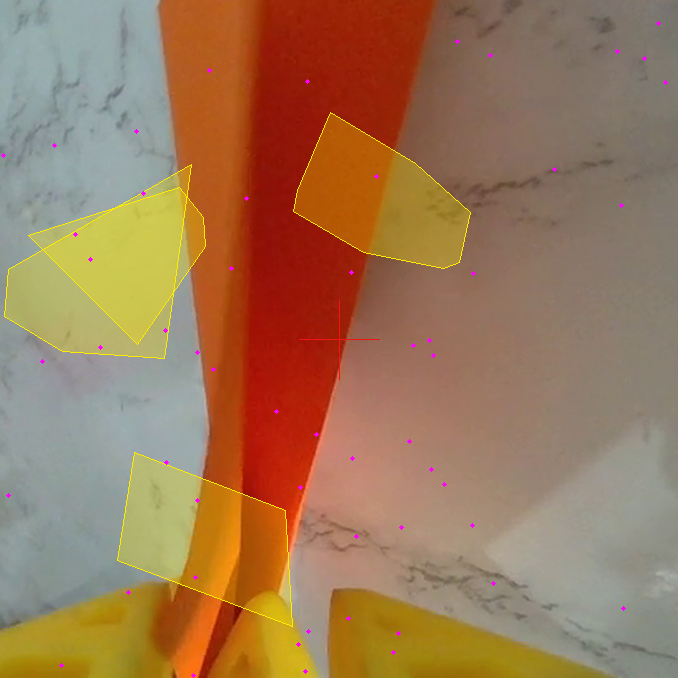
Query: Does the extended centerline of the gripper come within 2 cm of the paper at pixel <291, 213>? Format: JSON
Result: {"estimate": false}
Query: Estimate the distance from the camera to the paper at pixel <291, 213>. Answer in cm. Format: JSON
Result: {"estimate_cm": 12}
